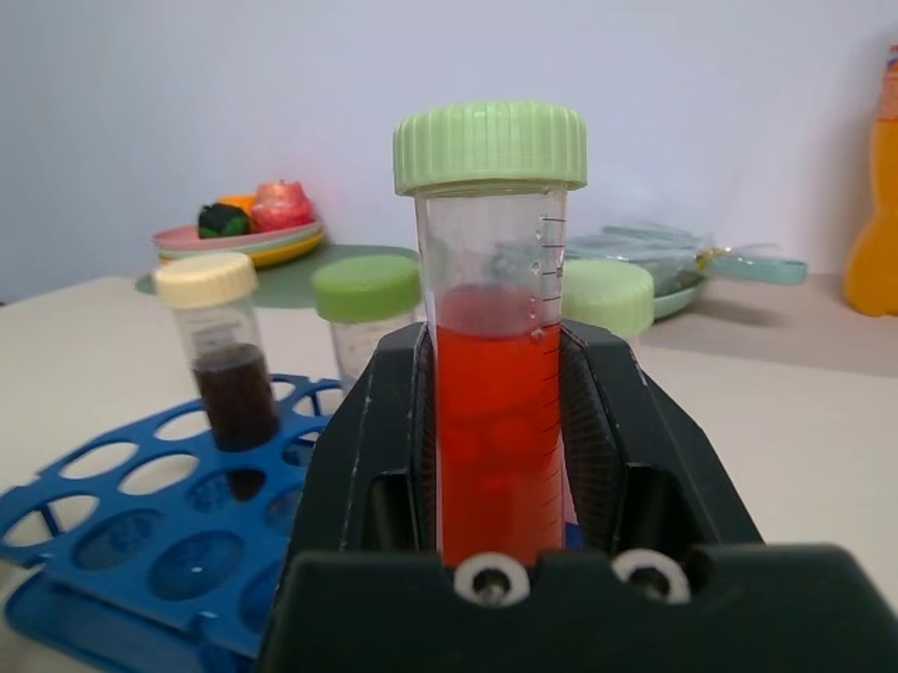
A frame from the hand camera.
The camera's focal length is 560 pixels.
The breadth of the green cap is about 11 mm.
A ruler laid along the green cap would read about 30 mm.
The z-distance from the camera to the green cap is 77 mm.
